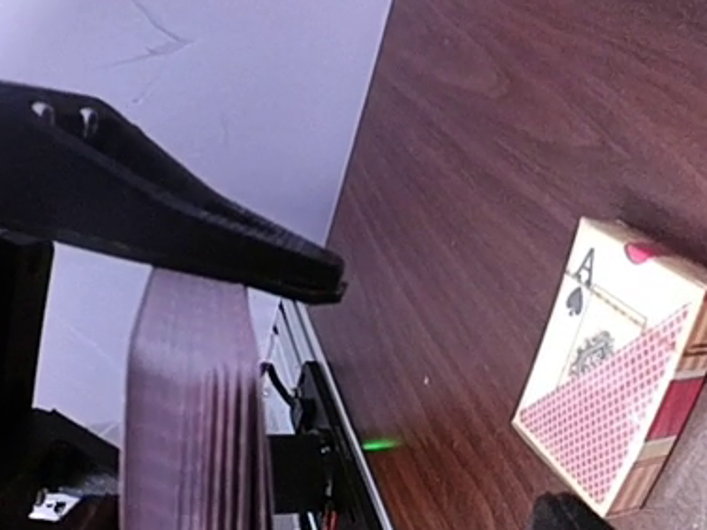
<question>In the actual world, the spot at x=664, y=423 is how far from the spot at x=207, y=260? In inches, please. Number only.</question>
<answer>6.5</answer>
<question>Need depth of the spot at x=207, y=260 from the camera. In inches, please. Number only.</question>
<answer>4.1</answer>
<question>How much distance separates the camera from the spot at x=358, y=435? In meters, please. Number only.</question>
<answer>0.456</answer>
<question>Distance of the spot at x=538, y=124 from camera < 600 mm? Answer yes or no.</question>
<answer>Yes.</answer>
